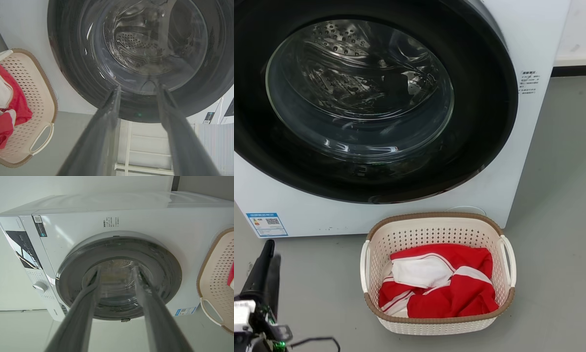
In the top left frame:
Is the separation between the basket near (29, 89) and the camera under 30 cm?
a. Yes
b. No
b.
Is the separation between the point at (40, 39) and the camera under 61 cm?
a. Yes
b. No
a.
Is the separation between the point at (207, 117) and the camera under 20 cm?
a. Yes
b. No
b.
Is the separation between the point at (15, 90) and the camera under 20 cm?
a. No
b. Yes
a.
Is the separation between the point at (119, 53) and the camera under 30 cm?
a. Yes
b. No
b.
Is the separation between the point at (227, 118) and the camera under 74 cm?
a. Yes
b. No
a.
